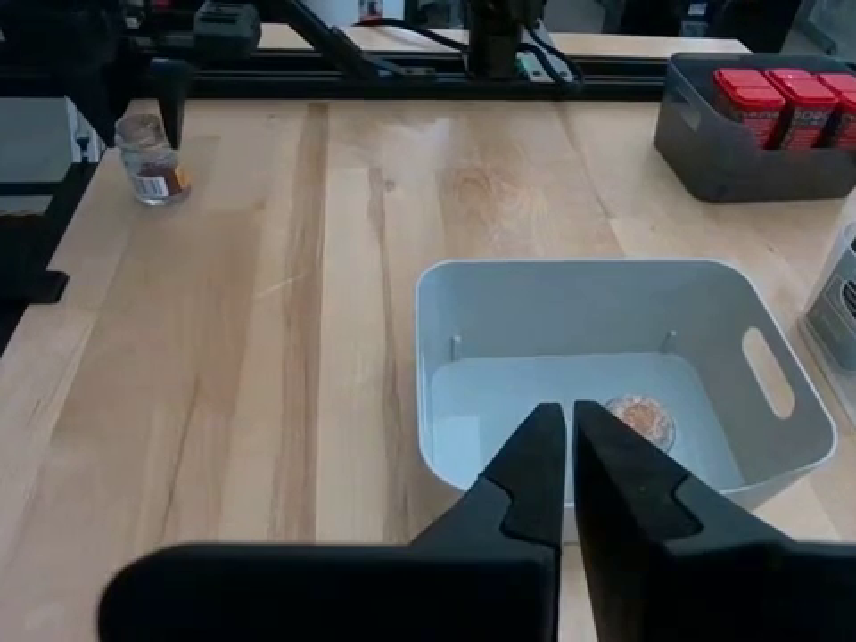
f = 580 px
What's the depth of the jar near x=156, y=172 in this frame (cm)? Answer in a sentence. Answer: The camera sees the jar near x=156, y=172 at a depth of 42.7 centimetres.
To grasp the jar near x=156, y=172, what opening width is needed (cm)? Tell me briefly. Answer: The estimated width of the jar near x=156, y=172 is 3.7 centimetres.
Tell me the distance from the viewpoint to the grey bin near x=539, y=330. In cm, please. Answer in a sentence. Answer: In this image, the depth of the grey bin near x=539, y=330 is roughly 37.3 centimetres.
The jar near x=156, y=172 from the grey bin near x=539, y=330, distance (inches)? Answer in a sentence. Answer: The direct distance between the jar near x=156, y=172 and the grey bin near x=539, y=330 works out to 12.3 inches.
